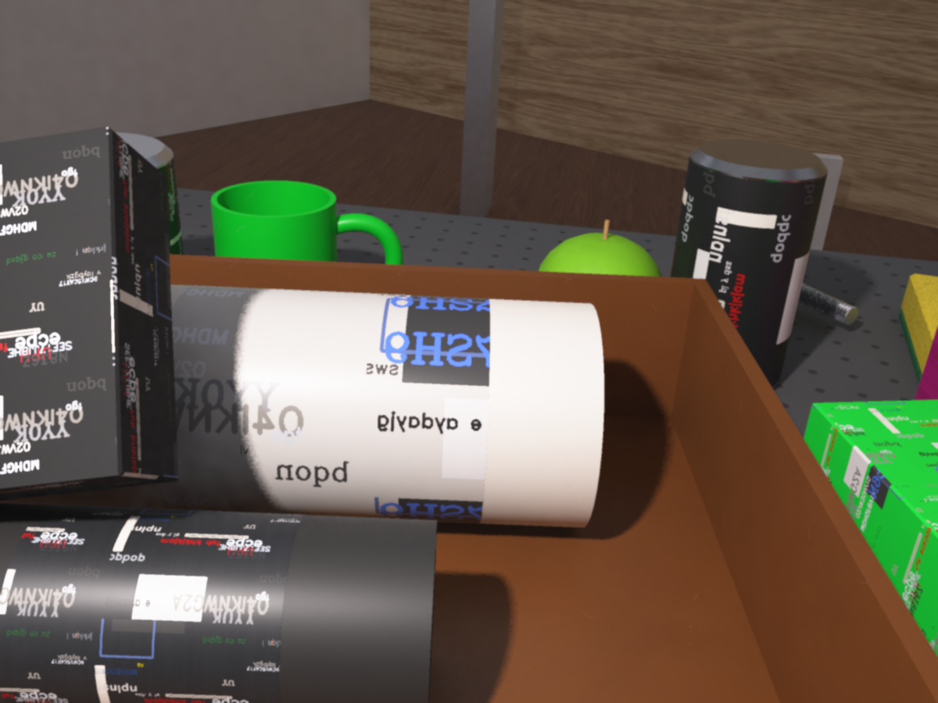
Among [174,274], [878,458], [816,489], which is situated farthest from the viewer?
[174,274]

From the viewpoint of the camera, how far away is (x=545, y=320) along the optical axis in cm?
33.2

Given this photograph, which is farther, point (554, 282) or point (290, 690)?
point (554, 282)

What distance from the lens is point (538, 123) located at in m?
3.743

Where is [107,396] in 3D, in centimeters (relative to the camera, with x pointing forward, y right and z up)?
(23.7, -9.5, -1.2)

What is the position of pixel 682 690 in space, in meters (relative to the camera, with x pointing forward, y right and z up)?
(0.291, 0.069, -0.109)

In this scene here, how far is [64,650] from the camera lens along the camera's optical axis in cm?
23.9

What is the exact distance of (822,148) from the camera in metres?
3.057

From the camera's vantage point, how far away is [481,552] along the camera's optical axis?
347 millimetres

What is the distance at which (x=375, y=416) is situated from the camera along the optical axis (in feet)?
1.024

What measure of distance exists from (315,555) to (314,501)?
0.255ft

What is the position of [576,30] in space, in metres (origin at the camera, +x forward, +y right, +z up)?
(3.494, 0.416, 1.241)

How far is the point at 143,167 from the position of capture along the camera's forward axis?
270 millimetres

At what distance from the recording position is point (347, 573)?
248mm

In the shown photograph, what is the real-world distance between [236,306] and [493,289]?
12.9 cm

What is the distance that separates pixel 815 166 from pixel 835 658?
0.838 ft

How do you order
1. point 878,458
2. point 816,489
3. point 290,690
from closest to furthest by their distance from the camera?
point 290,690
point 816,489
point 878,458

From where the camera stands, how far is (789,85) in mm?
3060

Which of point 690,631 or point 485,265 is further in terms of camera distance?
point 485,265

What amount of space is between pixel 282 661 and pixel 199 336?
0.126 m

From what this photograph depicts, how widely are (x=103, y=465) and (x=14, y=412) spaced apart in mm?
29

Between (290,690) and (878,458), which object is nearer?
(290,690)

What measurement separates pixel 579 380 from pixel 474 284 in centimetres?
11.2
